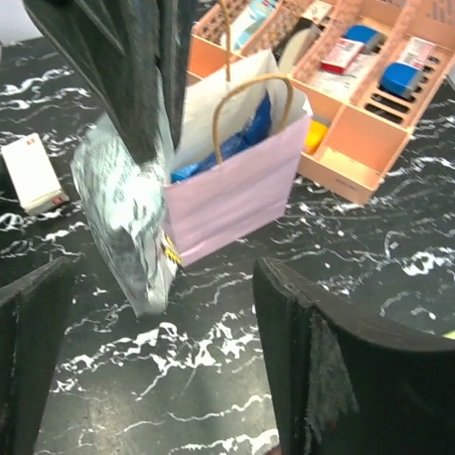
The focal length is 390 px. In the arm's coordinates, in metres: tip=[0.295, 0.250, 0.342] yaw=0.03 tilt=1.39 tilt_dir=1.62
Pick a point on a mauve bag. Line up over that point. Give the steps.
Mauve bag: pixel (219, 206)
Where the gripper would land: (164, 264)
Error right in the picture: about 0.030 m
Error up in the picture: about 0.140 m
Picture right, in the arm's axes = (cos(yaw), sin(yaw)) = (cos(0.03), sin(0.03)) = (1.000, 0.030)
Picture up, in the arm's axes = (-sin(yaw), cos(yaw)) = (-0.030, 1.000)
Move = error right * picture right + error up * picture up = 0.030 * (1.000, 0.030) + 0.140 * (-0.030, 1.000) = (0.026, 0.141) m
New position = tip + move = (0.295, 0.250) + (0.026, 0.141) = (0.321, 0.391) m
Length of the move = sqrt(0.026^2 + 0.141^2) = 0.143 m
Lined up to begin with (within 0.02 m)? 0.143 >= 0.02, so no
